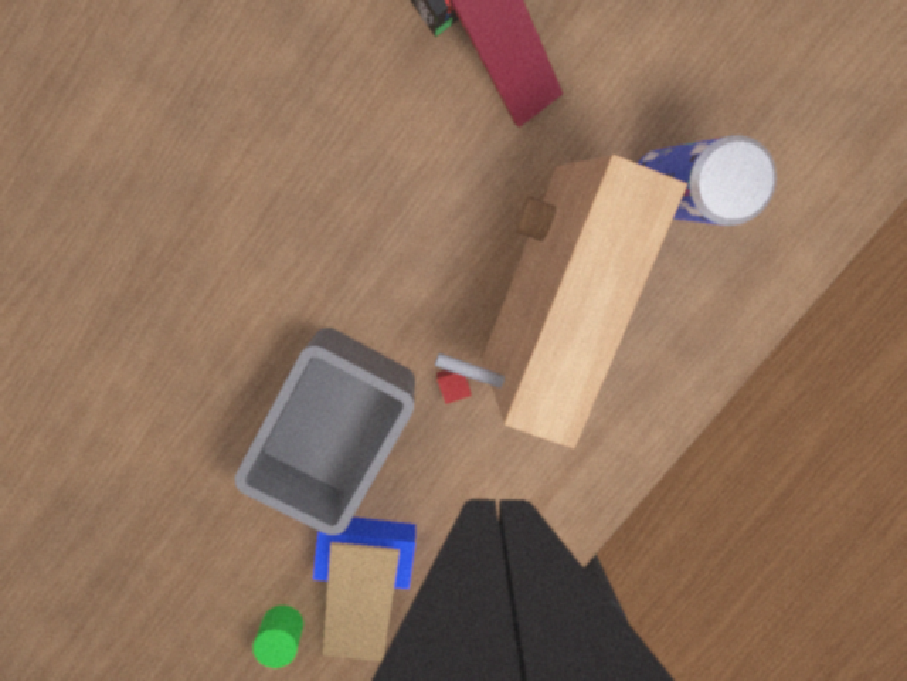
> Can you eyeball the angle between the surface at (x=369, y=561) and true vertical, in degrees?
70
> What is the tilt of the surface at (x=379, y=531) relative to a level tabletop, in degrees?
89
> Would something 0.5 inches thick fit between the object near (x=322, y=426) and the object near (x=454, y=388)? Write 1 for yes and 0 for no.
1
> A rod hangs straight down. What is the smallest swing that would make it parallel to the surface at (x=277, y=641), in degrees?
90
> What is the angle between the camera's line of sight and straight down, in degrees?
12
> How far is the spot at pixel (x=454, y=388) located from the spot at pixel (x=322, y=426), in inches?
4.5
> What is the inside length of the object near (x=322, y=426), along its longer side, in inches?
4.4
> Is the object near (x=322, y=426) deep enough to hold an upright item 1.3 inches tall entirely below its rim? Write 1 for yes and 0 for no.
1
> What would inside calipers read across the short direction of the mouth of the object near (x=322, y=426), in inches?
3.0
